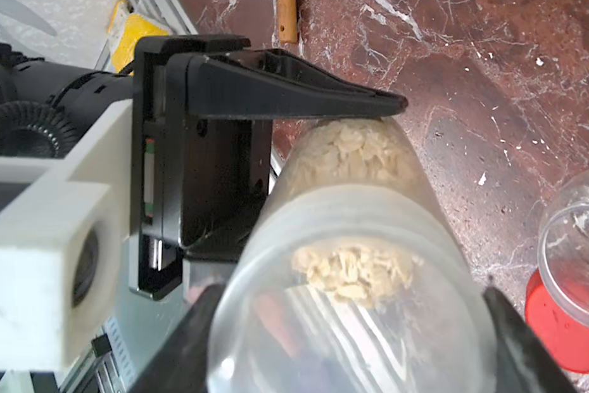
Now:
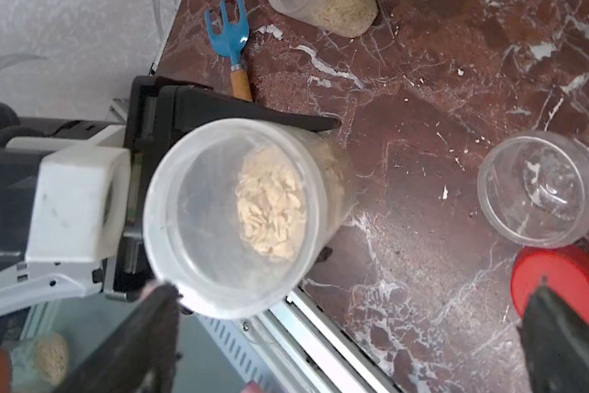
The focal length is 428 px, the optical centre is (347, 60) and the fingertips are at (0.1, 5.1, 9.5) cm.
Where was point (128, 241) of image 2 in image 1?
[148, 237]
